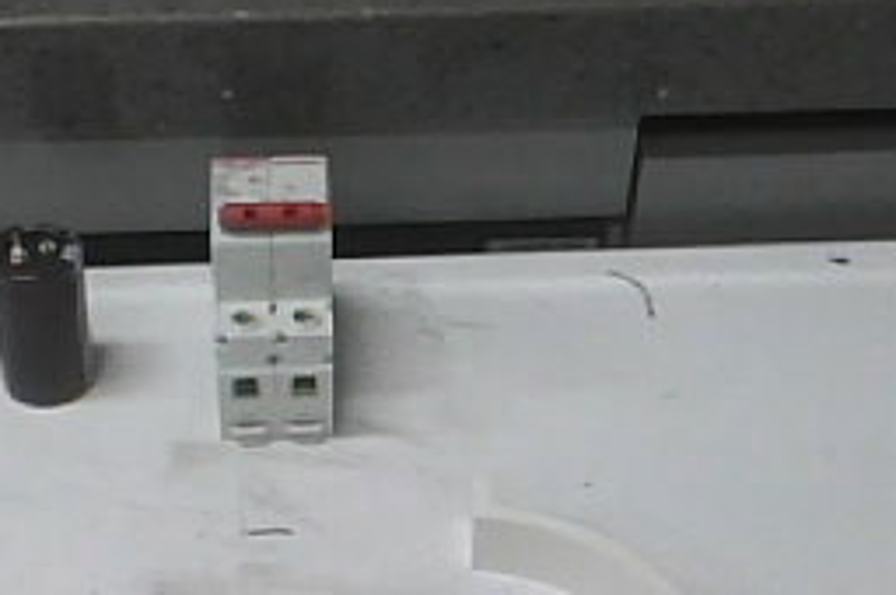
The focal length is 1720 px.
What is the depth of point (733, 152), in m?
0.577
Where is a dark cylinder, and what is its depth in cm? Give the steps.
Location: (33, 264)
Edges: (32, 227), (47, 405)
Apparent span = sqrt((47 - 32)^2 + (405 - 227)^2) = 179 px
Actual span: about 5.7 cm
Distance from the camera = focal length * actual span / apparent span = 1720 * 5.7 / 179 = 54.8 cm
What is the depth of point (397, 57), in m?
0.535
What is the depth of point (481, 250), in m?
0.604
